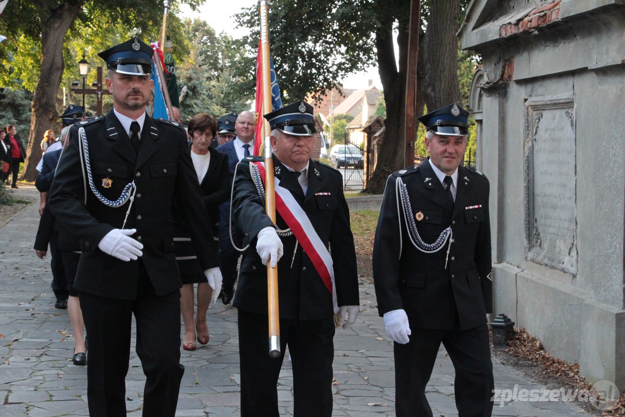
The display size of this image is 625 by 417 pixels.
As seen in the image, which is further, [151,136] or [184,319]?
[184,319]

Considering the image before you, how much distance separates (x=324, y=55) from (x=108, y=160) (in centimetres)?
1910

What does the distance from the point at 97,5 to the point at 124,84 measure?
27205 mm

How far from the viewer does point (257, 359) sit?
13.6 ft

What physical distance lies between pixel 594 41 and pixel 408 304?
324cm

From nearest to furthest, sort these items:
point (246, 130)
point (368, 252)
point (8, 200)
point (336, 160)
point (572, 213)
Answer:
point (572, 213) < point (246, 130) < point (368, 252) < point (8, 200) < point (336, 160)

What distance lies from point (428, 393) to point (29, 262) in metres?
8.29

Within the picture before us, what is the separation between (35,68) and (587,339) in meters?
33.8

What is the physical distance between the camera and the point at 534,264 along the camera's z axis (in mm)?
7688

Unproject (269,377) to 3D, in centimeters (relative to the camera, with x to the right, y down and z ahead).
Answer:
(-23, 89, 416)

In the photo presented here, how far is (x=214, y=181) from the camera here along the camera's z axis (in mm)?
7508

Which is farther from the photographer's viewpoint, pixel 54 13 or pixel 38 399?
pixel 54 13

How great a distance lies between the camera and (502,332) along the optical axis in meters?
7.72

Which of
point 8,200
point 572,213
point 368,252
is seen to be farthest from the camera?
point 8,200

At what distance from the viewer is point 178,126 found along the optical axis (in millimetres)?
4418

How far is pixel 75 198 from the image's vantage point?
4.01 metres

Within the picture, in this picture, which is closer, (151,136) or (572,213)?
(151,136)

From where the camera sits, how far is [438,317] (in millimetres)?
4324

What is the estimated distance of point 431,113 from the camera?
452 centimetres

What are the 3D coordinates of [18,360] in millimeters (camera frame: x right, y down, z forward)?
(-2452, 1269, 6586)

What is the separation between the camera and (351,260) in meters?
4.34

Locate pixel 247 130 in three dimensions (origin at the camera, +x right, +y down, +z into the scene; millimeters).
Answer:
(-726, -870, 8805)

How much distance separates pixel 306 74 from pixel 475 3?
1393 cm
